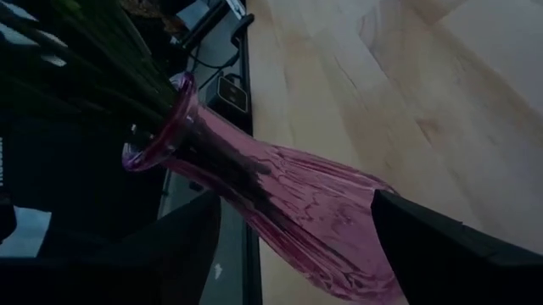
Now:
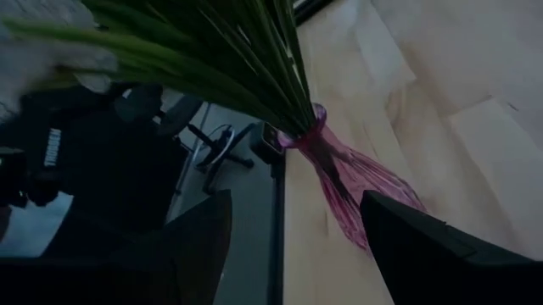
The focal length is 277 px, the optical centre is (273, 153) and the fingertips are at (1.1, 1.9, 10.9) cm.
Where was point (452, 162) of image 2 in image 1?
[452, 71]
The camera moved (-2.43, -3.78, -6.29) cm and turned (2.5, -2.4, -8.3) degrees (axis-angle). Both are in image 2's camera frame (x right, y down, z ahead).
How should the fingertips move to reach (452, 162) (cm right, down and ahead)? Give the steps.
In image 1: (452, 71)
Lens distortion: small
With the camera's turn undone = (452, 71) rotated by (-2.5, 2.4, 8.3) degrees = (476, 110)
Shift in y = 110 - 162 = -52 px
Pixels from centre = 110 - 153 = -43 px
Depth = (focal length · move down - pixels from centre · move ahead) / shift = (277 · (-3.78) - (-43) · (-6.29)) / (-52) = (-1047.06 - 270.47) / (-52) = -1317.53 / (-52) = 25.3 cm
Right of the camera ≈ 16.5 cm
Down from the camera ≈ 0.8 cm
From the fingertips = (right, down, depth) - fingertips = (16.5, 0.8, 25.3) - (1.1, 1.9, 10.9) = (15.4, -1.1, 14.4) cm
Would closing now pinch that exact spot? no
